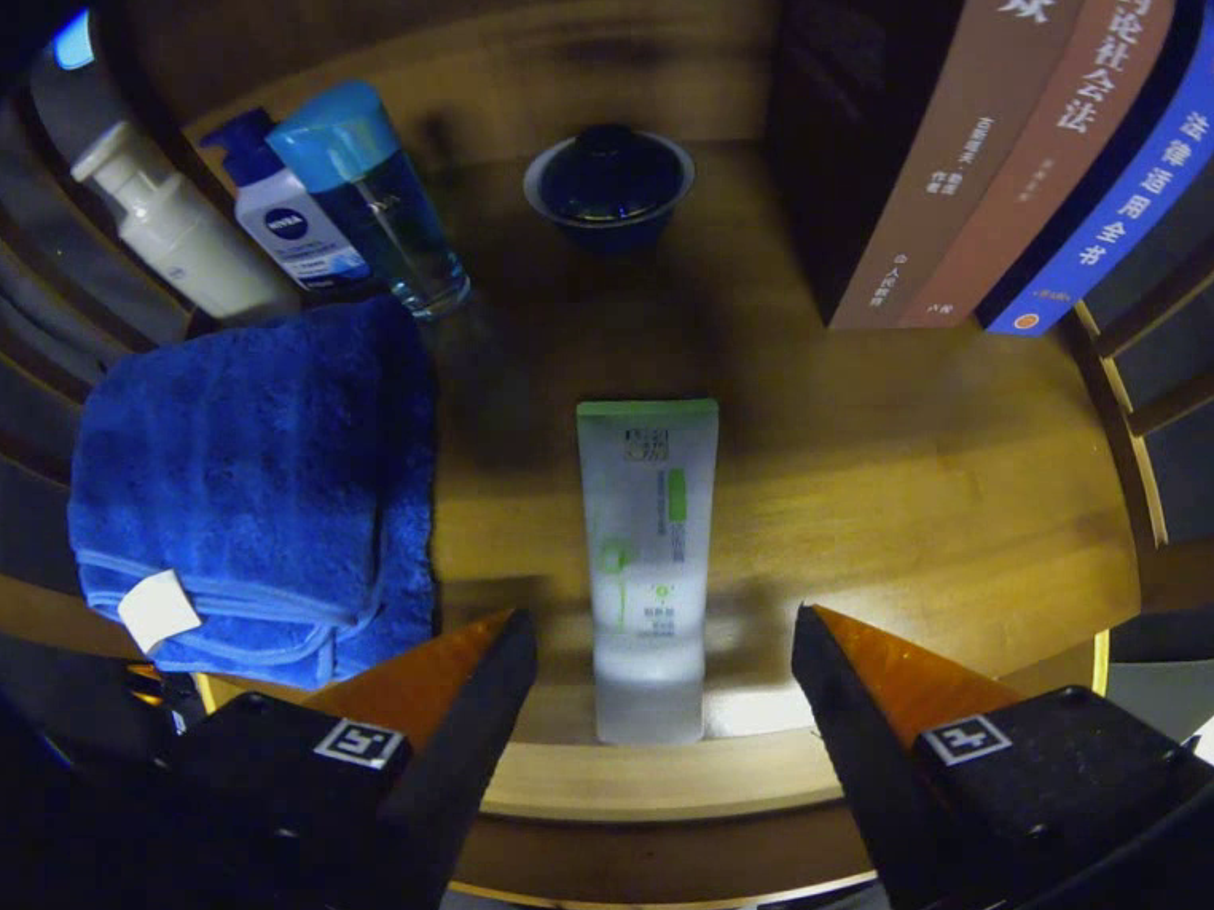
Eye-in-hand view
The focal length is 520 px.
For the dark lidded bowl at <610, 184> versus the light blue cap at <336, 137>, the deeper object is the dark lidded bowl.
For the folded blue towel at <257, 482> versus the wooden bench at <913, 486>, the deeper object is the wooden bench.
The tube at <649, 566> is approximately 4.4 cm in width.
